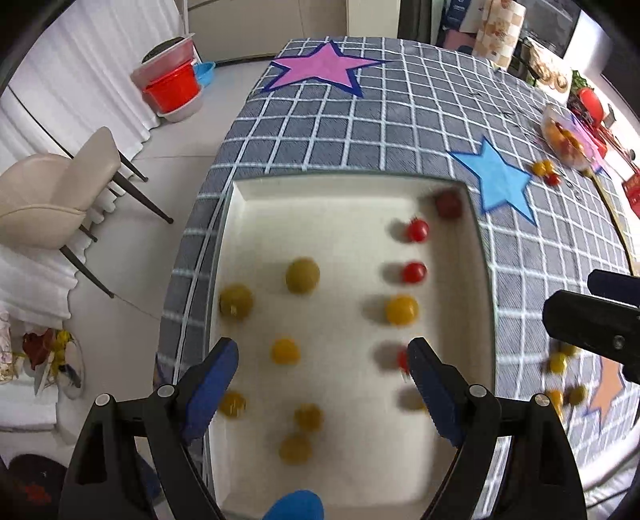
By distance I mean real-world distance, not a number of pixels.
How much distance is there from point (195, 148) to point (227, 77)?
0.773 meters

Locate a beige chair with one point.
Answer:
(52, 192)

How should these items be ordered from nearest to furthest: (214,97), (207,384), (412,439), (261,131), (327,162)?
1. (207,384)
2. (412,439)
3. (327,162)
4. (261,131)
5. (214,97)

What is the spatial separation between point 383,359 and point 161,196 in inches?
46.70

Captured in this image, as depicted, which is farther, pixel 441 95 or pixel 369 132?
pixel 441 95

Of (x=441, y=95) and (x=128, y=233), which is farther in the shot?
(x=128, y=233)

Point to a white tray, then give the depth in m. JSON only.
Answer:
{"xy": [340, 188], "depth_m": 0.210}

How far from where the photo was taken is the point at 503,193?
216 millimetres

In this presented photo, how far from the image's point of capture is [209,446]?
0.451 feet

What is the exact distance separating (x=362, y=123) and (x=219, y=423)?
34.0 cm

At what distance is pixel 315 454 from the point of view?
156 millimetres

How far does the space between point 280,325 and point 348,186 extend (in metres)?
0.131

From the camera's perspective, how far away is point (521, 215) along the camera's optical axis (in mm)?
207

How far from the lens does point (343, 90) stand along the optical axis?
0.280 m

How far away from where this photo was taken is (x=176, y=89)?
916mm

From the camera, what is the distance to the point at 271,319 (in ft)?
0.628

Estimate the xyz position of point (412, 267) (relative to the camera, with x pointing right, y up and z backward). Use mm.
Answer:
(69, 5, -180)

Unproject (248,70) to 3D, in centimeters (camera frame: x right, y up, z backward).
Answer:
(-52.0, 141.6, -123.6)

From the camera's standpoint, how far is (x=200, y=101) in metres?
1.102

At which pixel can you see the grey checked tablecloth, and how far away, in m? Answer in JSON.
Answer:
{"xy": [360, 132], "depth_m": 0.250}
